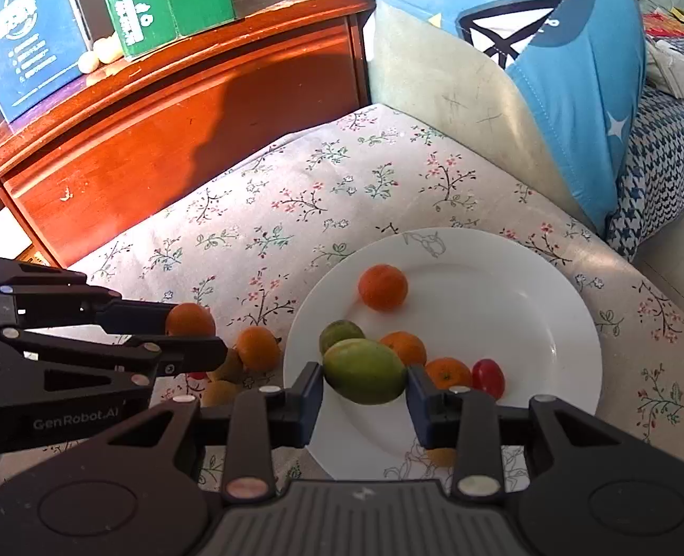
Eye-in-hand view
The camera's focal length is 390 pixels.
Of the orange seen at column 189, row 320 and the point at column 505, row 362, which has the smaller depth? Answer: orange seen at column 189, row 320
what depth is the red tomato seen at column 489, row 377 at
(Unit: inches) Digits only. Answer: 8
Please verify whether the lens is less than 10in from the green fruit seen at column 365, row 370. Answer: yes
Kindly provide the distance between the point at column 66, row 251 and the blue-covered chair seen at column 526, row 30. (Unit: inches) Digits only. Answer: 20
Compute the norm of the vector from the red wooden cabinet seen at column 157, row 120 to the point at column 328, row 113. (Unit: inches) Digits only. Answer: 8
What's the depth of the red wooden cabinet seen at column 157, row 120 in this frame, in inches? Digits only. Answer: 14
